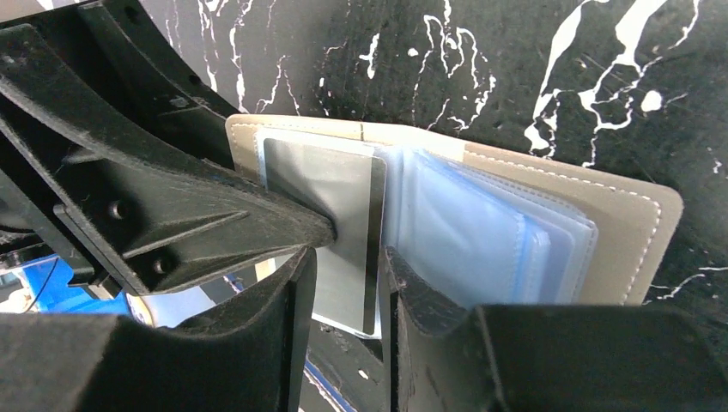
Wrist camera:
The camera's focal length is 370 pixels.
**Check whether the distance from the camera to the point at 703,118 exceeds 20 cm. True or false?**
false

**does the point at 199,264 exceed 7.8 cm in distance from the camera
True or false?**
true

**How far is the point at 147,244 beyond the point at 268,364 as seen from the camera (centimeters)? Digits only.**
6.4

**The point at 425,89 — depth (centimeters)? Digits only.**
13.1

